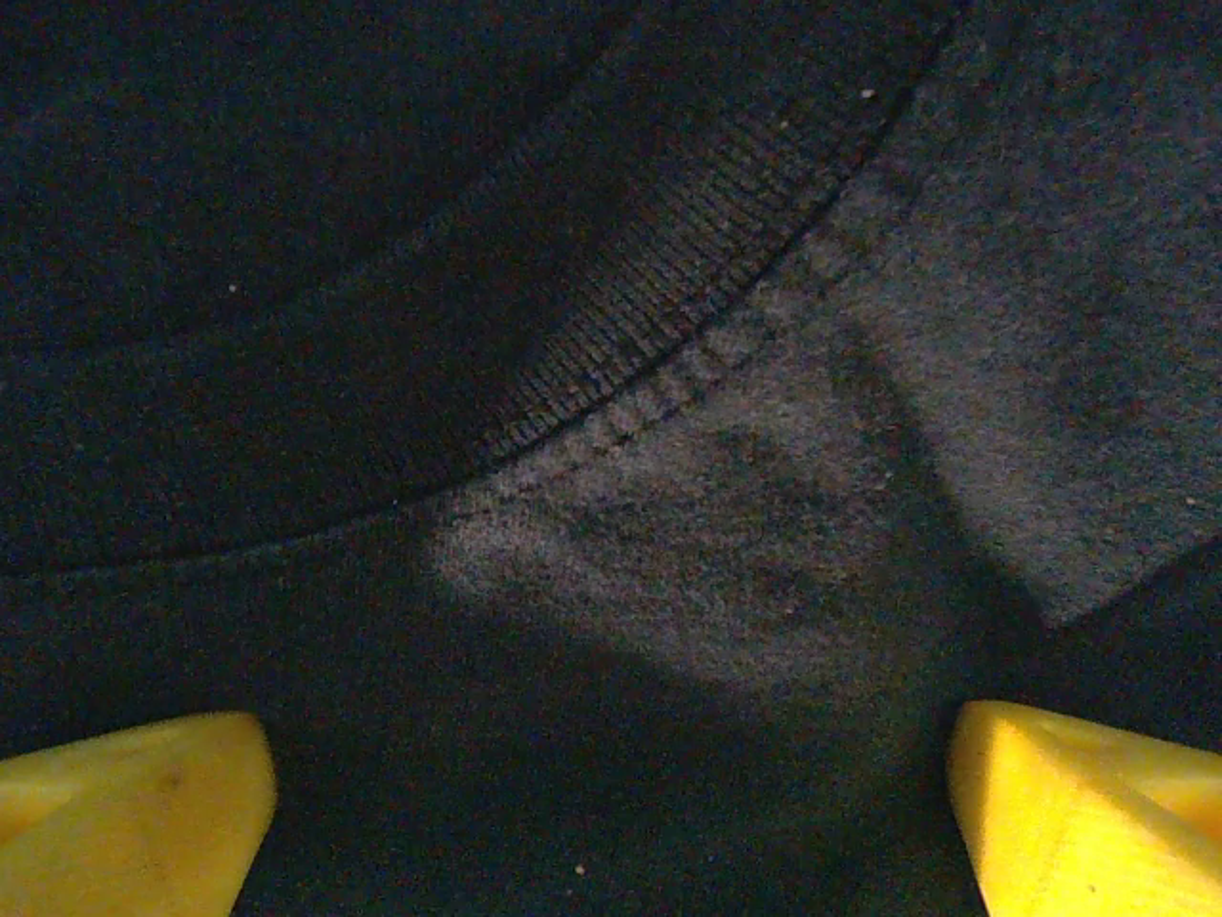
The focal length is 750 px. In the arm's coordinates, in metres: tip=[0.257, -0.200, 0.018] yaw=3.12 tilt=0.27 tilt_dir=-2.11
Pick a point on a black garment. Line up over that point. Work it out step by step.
Black garment: at (669, 574)
Spot straight below the gripper: (603, 733)
Error right in the image ≈ 0.008 m
Error up in the image ≈ 0.022 m
Image right, in the arm's axes = (cos(yaw), sin(yaw)) = (cos(3.12), sin(3.12)) = (-1.000, 0.022)
Image up, in the arm's axes = (-sin(yaw), cos(yaw)) = (-0.022, -1.000)
Move = error right × image right + error up × image up = 0.008 × (-1.000, 0.022) + 0.022 × (-0.022, -1.000) = (-0.008, -0.022) m
Target = tip + move = (0.257, -0.200) + (-0.008, -0.022) = (0.249, -0.222) m
Length of the move = √((-0.008)² + (-0.022)²) = 0.023 m
Already lined up (within 0.02 m)? 0.023 ≥ 0.02, so no
